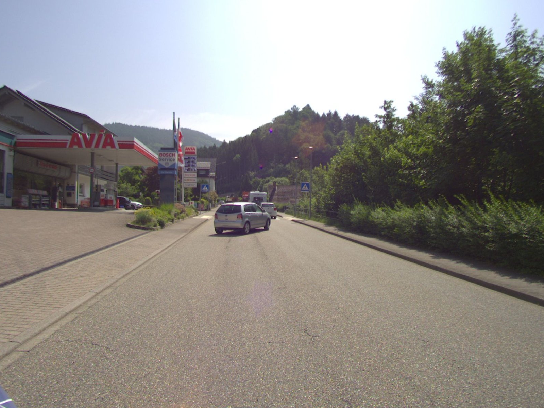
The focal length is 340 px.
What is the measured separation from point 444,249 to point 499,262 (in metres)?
2.05

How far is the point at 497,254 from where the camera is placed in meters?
8.81

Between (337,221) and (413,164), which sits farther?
(337,221)

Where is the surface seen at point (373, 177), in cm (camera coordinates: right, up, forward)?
(573, 145, 1985)

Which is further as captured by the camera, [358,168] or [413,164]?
[358,168]

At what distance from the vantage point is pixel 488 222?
8966mm

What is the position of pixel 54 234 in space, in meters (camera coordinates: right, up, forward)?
(-6.76, -0.93, 10.08)

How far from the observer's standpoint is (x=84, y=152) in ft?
79.8

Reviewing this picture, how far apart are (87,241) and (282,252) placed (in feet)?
18.7

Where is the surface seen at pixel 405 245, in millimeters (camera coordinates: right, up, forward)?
(4297, -1312, 11358)

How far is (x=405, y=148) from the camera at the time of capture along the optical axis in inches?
691

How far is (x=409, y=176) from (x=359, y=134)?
8.57 metres

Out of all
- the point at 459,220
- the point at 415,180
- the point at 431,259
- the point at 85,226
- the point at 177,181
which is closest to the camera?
the point at 431,259

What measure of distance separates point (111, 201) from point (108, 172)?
41.4ft

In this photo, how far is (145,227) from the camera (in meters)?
14.6

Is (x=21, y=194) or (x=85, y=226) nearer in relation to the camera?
(x=85, y=226)

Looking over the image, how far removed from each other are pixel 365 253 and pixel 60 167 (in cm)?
2708

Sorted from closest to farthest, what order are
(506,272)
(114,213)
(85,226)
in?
(506,272) → (85,226) → (114,213)

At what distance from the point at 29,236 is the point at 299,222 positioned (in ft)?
55.2

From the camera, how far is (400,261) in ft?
28.3

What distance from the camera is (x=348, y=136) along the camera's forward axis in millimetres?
25209

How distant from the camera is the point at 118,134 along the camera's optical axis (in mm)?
22130

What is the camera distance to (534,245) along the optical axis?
7.67 metres
